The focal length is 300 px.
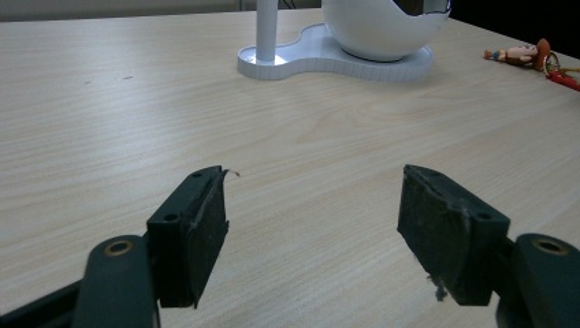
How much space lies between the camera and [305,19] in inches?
19.36

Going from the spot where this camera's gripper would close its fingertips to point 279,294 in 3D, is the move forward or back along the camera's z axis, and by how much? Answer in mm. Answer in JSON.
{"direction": "forward", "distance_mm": 19}

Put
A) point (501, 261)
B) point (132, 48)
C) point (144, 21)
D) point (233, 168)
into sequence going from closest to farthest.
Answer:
point (501, 261), point (233, 168), point (132, 48), point (144, 21)

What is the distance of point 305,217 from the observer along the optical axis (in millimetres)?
168

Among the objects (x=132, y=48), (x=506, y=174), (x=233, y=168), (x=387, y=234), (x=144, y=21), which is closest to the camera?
(x=387, y=234)

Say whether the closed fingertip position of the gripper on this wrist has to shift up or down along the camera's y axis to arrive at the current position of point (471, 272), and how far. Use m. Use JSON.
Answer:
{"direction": "down", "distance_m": 0.018}

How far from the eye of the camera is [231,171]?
192 millimetres

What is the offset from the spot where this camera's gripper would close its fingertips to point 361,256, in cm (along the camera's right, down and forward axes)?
(2.7, 4.0, 3.9)

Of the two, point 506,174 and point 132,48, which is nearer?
point 506,174

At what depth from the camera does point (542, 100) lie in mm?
328

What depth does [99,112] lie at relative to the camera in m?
0.226

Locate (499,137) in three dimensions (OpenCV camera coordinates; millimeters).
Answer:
(185, -24, 260)

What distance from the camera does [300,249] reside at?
0.499ft

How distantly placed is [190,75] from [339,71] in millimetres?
158

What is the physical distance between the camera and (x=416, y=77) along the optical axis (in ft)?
1.100

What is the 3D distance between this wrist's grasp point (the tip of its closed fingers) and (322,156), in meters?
0.101

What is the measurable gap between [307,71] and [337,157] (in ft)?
0.481

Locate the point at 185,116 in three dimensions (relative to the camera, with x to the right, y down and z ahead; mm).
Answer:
(-83, -37, 234)

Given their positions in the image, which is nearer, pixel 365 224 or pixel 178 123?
pixel 365 224

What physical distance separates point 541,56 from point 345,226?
40.7cm

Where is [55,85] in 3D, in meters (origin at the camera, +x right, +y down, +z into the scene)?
(-0.200, -0.067, 0.251)

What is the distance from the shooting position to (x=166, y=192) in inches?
6.77

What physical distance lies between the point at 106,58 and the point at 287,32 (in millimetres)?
239

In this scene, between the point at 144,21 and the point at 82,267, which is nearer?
the point at 82,267

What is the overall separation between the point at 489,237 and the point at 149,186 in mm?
167

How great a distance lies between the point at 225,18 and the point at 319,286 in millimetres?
435

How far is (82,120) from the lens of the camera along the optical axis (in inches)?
8.54
